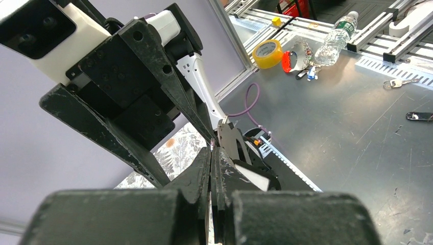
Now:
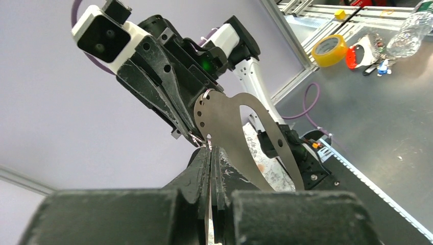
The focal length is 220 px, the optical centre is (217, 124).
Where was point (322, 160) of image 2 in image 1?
[263, 156]
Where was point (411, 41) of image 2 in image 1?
[332, 52]
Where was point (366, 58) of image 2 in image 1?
[298, 64]
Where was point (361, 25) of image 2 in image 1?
[293, 33]
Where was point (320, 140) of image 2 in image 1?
[261, 137]
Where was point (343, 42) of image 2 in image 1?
[280, 47]
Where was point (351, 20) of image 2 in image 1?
[285, 28]
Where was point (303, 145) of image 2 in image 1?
[246, 142]
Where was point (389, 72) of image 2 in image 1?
[316, 77]
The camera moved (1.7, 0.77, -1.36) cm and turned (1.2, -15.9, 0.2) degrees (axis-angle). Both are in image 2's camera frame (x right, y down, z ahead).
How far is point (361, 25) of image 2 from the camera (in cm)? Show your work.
Match in image 1: (293, 33)
Lens distortion: small
With the camera's turn undone = (293, 33) rotated by (-1.2, 15.9, -0.2) degrees = (369, 25)
Shift in x = 369 - 361 = 8 px, too small to triangulate
Depth ≈ 75.4 cm
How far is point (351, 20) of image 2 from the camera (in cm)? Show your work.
Match in image 1: (285, 28)
Lens distortion: small
With the camera's turn undone = (285, 28) rotated by (-1.2, 15.9, -0.2) degrees = (359, 20)
Shift in x = 359 - 351 = 8 px, too small to triangulate
Depth ≈ 80.5 cm
